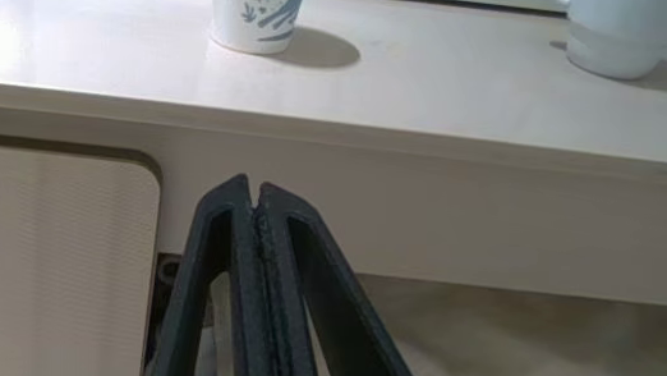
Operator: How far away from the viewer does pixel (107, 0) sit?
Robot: 57.7 cm
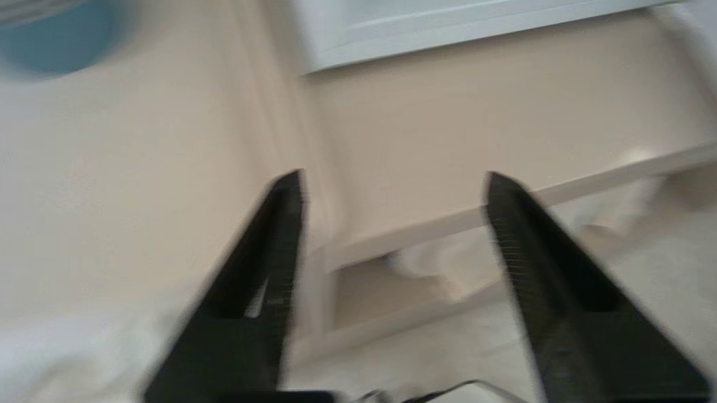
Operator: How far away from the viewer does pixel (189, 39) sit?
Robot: 37.7 cm
